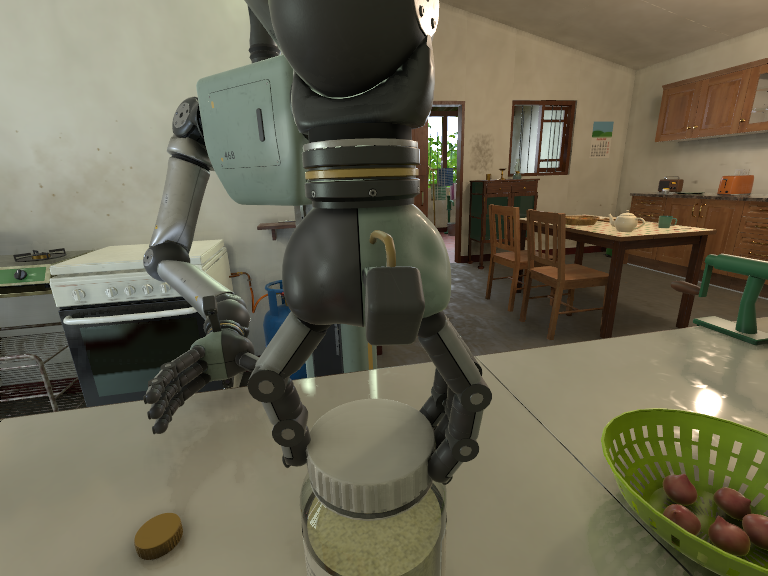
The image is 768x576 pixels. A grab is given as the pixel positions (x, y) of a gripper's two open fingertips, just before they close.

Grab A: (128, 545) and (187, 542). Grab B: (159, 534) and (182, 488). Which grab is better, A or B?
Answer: A

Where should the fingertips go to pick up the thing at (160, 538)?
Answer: [[122, 559], [194, 520]]

